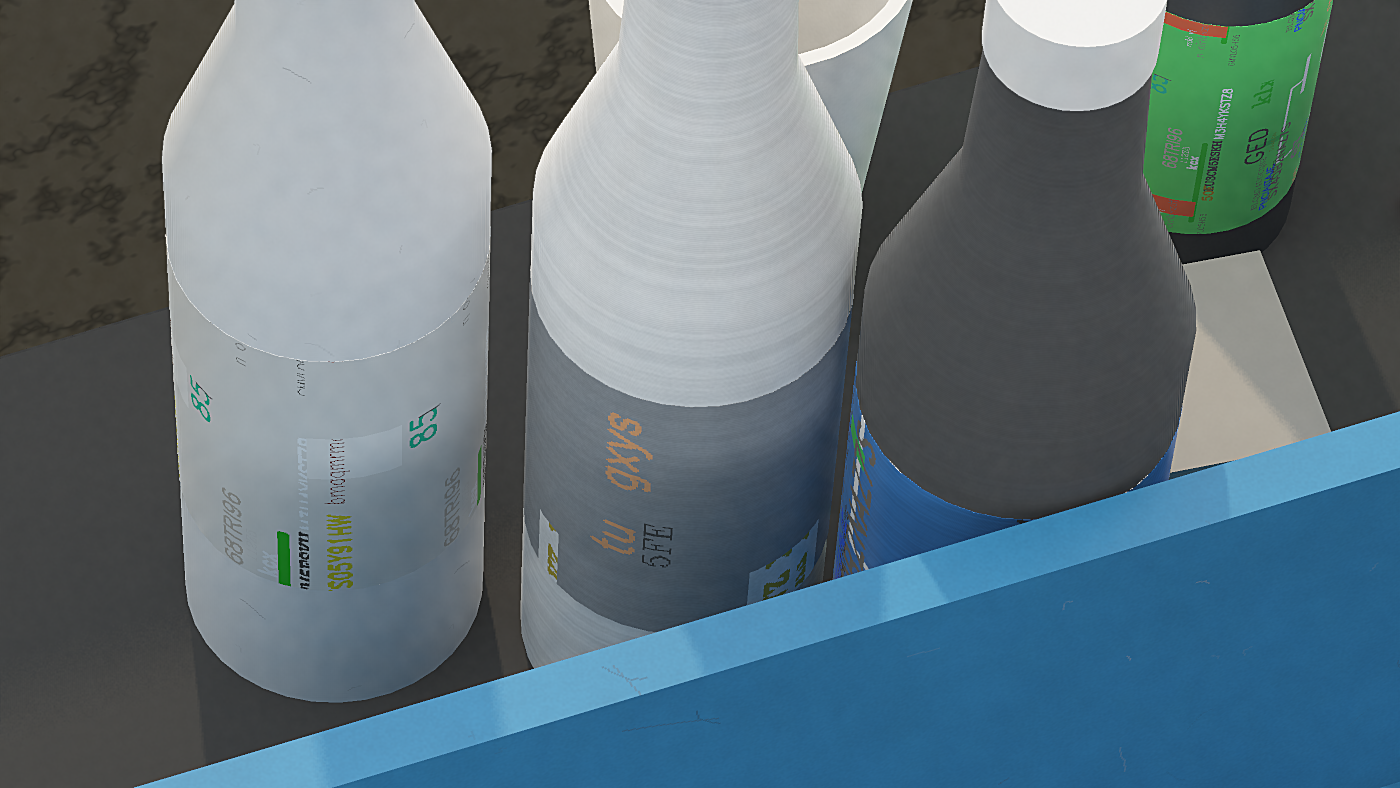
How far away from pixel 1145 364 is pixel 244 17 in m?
0.17

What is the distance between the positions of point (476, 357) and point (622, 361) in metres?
0.05

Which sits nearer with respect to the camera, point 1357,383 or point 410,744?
point 410,744

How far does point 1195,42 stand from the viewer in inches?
45.14

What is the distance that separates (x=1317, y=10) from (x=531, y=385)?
189mm

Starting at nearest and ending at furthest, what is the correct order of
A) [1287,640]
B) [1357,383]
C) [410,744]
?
[410,744], [1287,640], [1357,383]

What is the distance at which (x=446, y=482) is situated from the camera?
1.09m

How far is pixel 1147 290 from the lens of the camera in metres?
1.00

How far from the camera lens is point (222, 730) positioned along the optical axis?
1133 mm

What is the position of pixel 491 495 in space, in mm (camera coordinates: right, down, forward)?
(-43, 21, 1169)

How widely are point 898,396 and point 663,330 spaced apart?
4.4cm

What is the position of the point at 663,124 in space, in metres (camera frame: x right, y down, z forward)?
(-0.006, -0.047, 1.001)

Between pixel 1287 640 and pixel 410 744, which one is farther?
pixel 1287 640

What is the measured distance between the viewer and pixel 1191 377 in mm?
1134

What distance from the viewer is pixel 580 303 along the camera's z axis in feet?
3.38

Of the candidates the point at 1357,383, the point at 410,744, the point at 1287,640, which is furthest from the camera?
the point at 1357,383

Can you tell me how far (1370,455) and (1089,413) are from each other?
0.06m

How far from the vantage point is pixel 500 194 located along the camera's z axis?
1.67 meters

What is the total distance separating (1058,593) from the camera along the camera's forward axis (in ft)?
3.36

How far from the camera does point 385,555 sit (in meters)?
1.10

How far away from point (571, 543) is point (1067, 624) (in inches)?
4.27

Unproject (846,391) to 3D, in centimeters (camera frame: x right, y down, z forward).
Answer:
(3.0, -0.1, 118.8)
